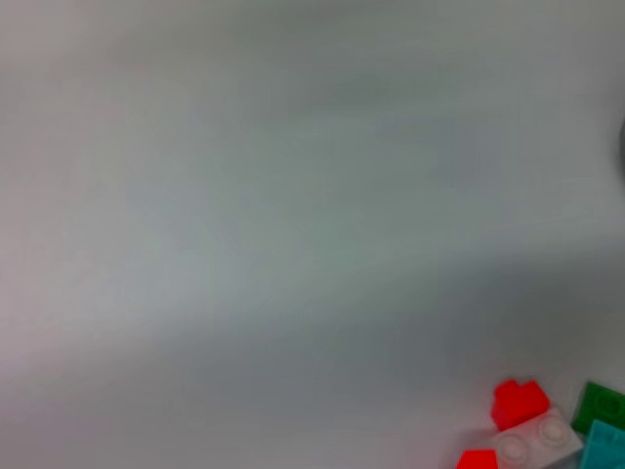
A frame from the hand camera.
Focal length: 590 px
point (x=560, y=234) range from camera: 26.6 centimeters
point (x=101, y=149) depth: 33.3 centimeters
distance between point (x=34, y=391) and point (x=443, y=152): 21.8 centimeters
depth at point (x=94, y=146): 33.6 centimeters
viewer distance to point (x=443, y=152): 30.5 centimeters
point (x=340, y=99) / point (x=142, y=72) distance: 13.1 centimeters
